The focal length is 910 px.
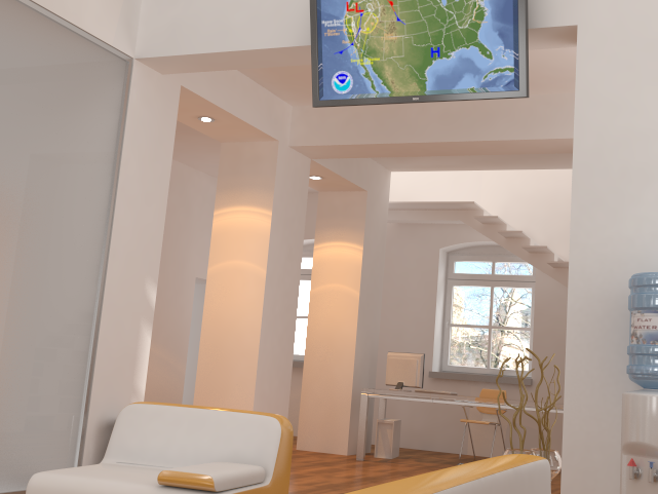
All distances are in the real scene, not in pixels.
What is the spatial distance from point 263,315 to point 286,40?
122 inches

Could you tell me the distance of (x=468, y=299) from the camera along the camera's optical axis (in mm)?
14023

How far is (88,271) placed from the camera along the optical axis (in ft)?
20.4

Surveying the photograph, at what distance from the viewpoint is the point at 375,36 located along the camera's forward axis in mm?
5592

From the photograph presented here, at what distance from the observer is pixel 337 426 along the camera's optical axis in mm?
10275

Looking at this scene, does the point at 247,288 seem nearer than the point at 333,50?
No

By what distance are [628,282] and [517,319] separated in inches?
350

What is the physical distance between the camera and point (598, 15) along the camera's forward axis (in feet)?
17.0

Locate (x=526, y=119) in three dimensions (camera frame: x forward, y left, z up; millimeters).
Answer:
(7816, -1714, 1106)

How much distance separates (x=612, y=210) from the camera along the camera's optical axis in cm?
499

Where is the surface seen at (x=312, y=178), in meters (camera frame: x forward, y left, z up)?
(10.05, 0.18, 0.76)

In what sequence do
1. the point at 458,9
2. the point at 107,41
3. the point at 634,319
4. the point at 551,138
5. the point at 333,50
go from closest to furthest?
the point at 634,319 → the point at 458,9 → the point at 333,50 → the point at 107,41 → the point at 551,138

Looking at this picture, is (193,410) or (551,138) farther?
(551,138)

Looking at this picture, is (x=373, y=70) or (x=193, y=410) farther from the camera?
(x=373, y=70)

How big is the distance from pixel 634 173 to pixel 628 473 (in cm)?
162

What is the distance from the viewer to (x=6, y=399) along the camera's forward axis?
219 inches

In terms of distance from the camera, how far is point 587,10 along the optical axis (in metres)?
5.23

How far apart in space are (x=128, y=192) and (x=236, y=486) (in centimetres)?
309

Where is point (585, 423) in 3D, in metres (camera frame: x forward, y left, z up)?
(4.88, -1.38, -0.95)

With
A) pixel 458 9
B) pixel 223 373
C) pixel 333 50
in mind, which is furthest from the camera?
pixel 223 373

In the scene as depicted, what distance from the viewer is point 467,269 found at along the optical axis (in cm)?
1410

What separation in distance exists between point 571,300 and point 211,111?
3.90 metres

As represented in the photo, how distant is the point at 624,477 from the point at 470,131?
13.7ft
